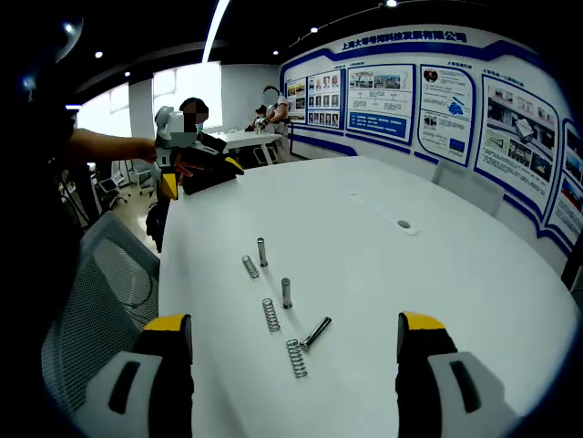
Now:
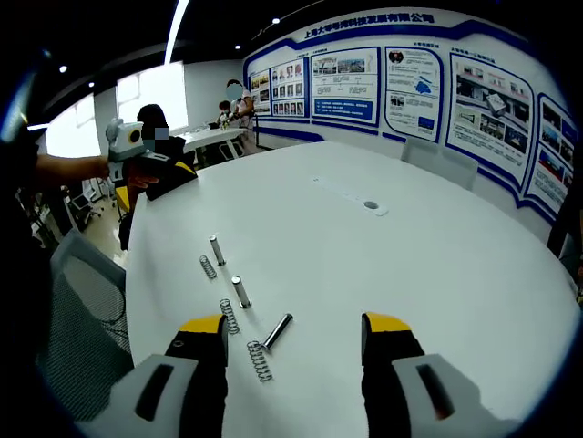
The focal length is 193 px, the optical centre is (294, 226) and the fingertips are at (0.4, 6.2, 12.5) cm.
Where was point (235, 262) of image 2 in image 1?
[278, 264]
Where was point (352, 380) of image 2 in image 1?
[381, 381]
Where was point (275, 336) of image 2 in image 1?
[314, 336]
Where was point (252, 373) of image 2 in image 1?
[289, 369]
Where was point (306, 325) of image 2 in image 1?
[343, 329]
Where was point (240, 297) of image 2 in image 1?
[285, 297]
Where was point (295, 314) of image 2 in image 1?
[333, 317]
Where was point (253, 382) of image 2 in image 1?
[288, 378]
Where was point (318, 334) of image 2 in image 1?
[353, 337]
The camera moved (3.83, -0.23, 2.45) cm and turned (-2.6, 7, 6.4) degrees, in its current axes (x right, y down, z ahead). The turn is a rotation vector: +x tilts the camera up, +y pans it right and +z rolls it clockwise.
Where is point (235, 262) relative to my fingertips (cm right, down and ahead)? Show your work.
Same point in image 1: (278, 264)
Lens distortion: too large to triangulate
Estimated depth ≈ 32.5 cm
Right of the camera ≈ -10.5 cm
Down from the camera ≈ 6.4 cm
From the fingertips = (right, down, depth) − fingertips = (-10.5, 6.4, 32.5) − (0.4, 6.2, 12.5) = (-10.9, 0.2, 20.0) cm
Between the fingers? no
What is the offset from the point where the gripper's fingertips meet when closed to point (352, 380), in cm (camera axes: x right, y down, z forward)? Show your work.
Same point in image 1: (381, 381)
Lens distortion: too large to triangulate
Estimated depth ≈ 15.9 cm
Right of the camera ≈ 6.5 cm
Down from the camera ≈ 17.6 cm
From the fingertips = (right, down, depth) − fingertips = (6.5, 17.6, 15.9) − (0.4, 6.2, 12.5) = (6.1, 11.4, 3.4) cm
Between the fingers? no
